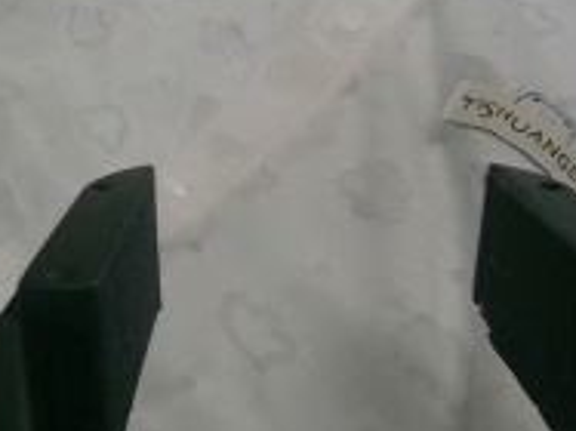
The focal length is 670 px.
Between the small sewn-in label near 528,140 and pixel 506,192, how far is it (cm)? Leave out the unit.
8.1
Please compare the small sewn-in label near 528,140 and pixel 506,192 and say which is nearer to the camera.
pixel 506,192
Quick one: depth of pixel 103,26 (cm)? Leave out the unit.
20.1
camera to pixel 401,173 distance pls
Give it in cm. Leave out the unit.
16.8
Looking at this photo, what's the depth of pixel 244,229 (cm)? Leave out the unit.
16.2
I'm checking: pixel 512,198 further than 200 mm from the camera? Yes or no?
No
